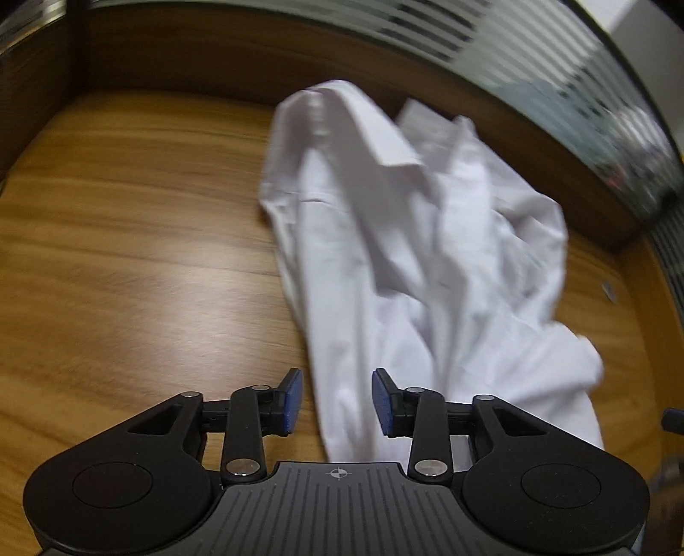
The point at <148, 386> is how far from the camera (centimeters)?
Approximately 18.8cm
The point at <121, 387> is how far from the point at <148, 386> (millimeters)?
Approximately 22mm
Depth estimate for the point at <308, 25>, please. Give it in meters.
Approximately 0.270m
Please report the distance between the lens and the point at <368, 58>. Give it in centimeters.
Approximately 31.1cm
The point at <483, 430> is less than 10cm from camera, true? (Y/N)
Y
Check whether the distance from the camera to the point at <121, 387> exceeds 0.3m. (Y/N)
N
